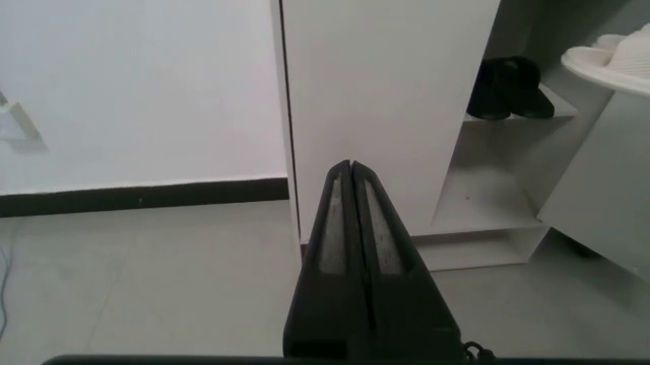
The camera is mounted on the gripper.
> Would you say the spot at [438, 128] lies more than 210mm from where the camera is?
A) Yes
B) No
A)
> Find the depth of the spot at [158, 342].
A) 1309mm
B) 336mm
C) 663mm
D) 2586mm
C)
> What distance separates the spot at [266, 83] from the camera?
A) 718mm
B) 1083mm
A)
